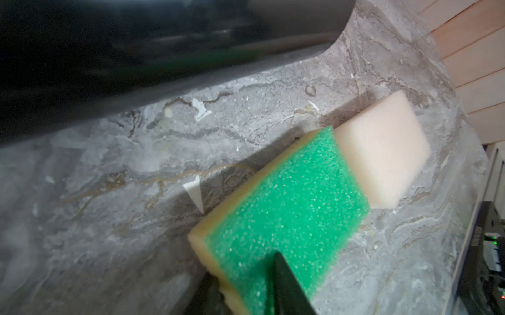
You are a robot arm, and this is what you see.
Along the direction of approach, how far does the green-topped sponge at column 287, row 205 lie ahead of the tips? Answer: 15 millimetres
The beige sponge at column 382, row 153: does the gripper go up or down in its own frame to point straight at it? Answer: Up
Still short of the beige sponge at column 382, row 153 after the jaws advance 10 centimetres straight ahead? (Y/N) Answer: N
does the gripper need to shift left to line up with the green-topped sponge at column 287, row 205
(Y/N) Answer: N
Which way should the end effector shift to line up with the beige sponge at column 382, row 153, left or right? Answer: Right
